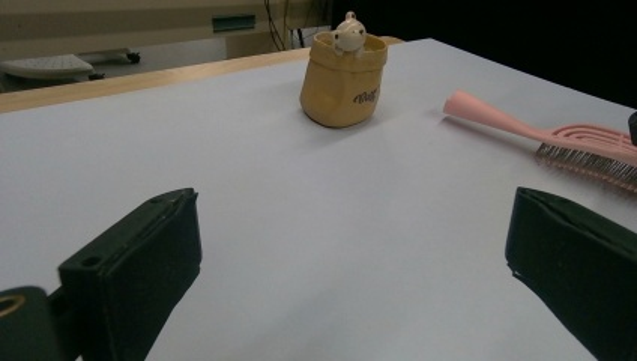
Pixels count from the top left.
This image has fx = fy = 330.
Calling sorted(objects, key=lambda o: o.y) on pixel coordinates with y pointing down, which is first, the tan cup seen at (341, 74) or the brush seen at (555, 139)?
A: the brush
B: the tan cup
B
To widen the gap between the brush seen at (555, 139) and the tan cup seen at (341, 74) by moving only the tan cup seen at (341, 74), should it be shoved right or left in the image?
A: right
B: left
B
Sweeping your eyes across this photo in one direction, from which side, left or right, should you start so that the tan cup seen at (341, 74) is seen before the brush seen at (555, 139)?
A: right
B: left
B
